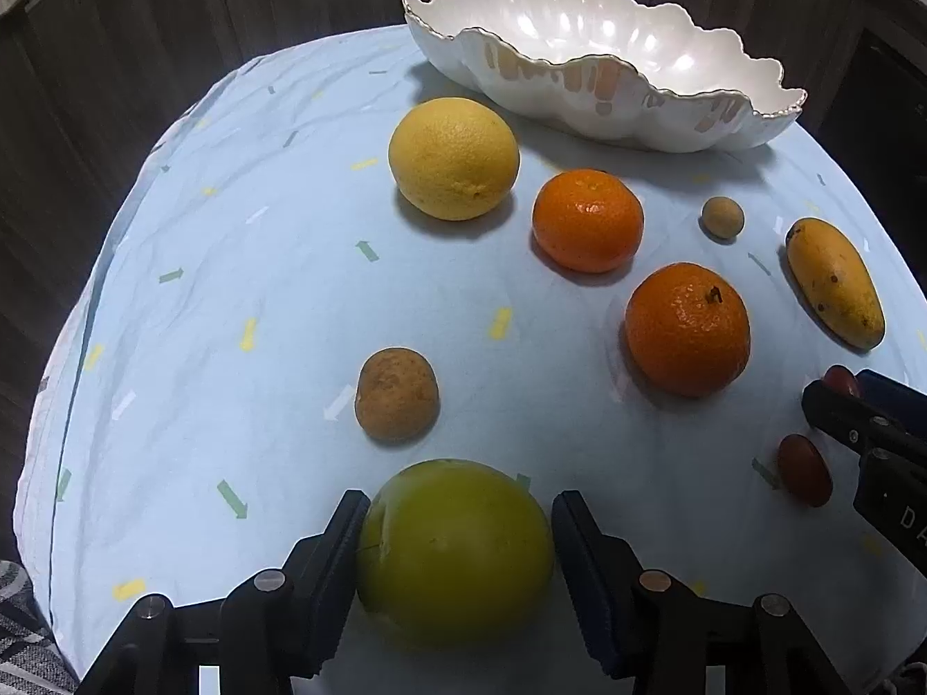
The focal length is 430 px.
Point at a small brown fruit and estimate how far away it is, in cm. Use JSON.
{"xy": [398, 394], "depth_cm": 12.0}
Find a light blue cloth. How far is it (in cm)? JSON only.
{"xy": [214, 373], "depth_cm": 14.4}
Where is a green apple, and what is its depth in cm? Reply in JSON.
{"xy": [456, 554], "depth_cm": 7.5}
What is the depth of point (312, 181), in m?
0.193
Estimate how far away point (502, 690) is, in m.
0.099
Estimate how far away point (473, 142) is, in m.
0.143
